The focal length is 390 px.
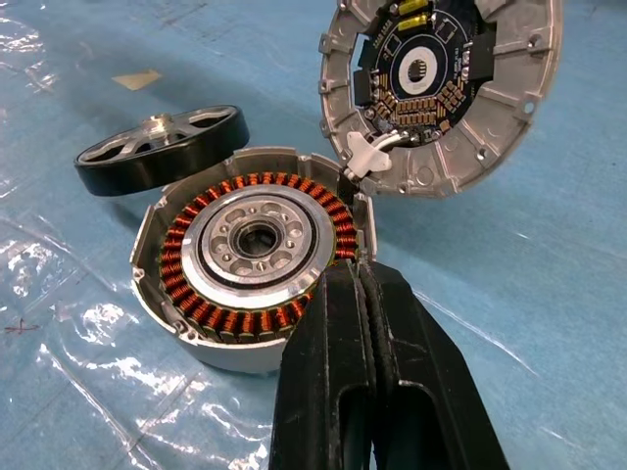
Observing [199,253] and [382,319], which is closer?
[382,319]

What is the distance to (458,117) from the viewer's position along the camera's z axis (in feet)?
0.434

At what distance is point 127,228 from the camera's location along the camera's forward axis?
0.674 ft

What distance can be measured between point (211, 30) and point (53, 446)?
1.044 feet

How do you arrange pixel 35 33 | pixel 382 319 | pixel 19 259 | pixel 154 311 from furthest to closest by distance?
pixel 35 33, pixel 19 259, pixel 154 311, pixel 382 319

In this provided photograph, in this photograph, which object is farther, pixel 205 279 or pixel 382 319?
pixel 205 279

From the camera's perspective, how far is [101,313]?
17.7 cm

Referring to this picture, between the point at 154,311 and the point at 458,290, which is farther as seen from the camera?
the point at 458,290

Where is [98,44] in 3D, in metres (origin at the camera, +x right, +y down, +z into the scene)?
(-0.180, -0.165, 0.324)

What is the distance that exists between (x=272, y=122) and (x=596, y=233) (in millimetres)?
189

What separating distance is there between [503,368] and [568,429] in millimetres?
28

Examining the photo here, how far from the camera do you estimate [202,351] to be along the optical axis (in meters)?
0.132

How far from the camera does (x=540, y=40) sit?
110 millimetres

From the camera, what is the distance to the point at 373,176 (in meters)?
0.158

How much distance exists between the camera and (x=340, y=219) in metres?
0.158

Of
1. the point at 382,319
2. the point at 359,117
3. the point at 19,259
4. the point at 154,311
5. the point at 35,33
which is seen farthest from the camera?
the point at 35,33

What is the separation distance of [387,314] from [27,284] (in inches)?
7.53

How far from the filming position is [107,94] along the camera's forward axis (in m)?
0.281

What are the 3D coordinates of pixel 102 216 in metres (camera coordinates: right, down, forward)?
(-0.114, -0.012, 0.211)

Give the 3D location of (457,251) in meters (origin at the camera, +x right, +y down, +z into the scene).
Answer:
(0.070, 0.006, 0.184)

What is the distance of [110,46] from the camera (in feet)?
1.054

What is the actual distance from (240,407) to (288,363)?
100 mm

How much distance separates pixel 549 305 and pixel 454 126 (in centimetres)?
9.3
